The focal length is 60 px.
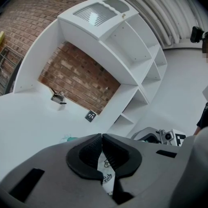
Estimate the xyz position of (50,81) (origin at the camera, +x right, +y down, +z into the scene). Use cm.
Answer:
(-50.5, -21.8, 44.0)

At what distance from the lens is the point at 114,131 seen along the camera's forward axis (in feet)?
2.390

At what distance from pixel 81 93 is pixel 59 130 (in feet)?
1.359

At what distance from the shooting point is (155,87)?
579 mm

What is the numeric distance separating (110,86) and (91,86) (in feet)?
0.705

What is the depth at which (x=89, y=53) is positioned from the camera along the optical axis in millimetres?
411

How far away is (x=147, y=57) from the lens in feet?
1.405

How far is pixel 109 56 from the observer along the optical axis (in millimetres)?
322

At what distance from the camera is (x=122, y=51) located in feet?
1.704

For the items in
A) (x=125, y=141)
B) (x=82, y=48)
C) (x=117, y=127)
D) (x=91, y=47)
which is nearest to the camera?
(x=125, y=141)

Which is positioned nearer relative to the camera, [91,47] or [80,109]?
[91,47]

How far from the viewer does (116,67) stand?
406 millimetres

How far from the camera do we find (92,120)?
57.8cm

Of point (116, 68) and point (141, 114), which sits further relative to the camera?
point (141, 114)

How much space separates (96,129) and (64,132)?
0.309 metres

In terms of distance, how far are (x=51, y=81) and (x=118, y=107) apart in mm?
661

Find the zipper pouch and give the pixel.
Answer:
(106, 173)

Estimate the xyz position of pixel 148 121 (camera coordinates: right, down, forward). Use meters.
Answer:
(0.559, 0.215, 0.664)
